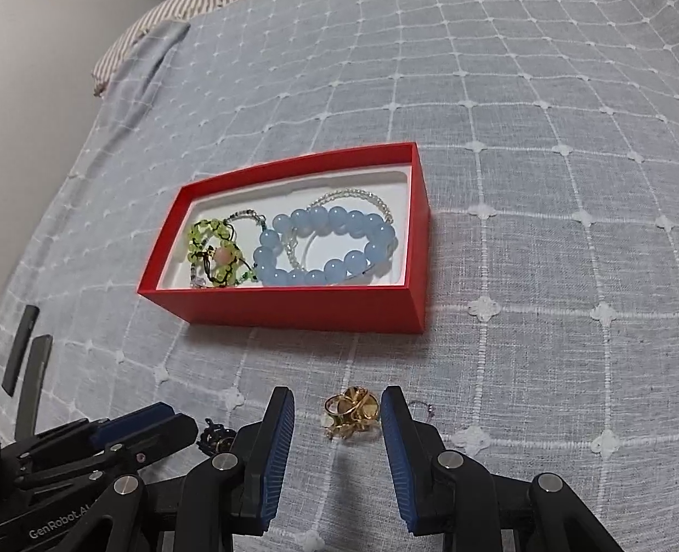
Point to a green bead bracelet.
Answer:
(213, 252)

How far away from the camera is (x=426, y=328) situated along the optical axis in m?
0.178

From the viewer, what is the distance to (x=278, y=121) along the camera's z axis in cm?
35.3

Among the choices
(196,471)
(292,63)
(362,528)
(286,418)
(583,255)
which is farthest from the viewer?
(292,63)

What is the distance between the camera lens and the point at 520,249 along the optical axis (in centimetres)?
18.1

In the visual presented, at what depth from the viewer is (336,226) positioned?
0.610 feet

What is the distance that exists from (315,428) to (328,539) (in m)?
0.062

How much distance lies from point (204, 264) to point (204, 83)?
60.0 cm

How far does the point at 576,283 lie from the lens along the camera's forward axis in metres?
0.157

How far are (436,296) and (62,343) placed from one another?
16.79 inches

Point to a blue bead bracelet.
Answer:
[328,247]

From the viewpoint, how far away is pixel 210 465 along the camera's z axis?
0.071 metres

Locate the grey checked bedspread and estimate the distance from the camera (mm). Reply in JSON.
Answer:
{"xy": [569, 214], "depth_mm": 182}

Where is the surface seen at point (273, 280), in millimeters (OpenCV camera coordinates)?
(-36, 2, 182)

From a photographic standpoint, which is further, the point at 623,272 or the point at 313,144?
the point at 313,144

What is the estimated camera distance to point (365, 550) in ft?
0.402

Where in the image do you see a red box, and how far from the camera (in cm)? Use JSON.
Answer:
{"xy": [295, 307], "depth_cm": 17.4}

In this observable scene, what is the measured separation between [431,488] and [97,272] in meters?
0.431

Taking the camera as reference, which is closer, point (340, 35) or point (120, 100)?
point (340, 35)

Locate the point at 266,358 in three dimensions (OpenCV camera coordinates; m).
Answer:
(-0.046, 0.051, 0.202)

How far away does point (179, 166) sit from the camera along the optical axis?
396mm
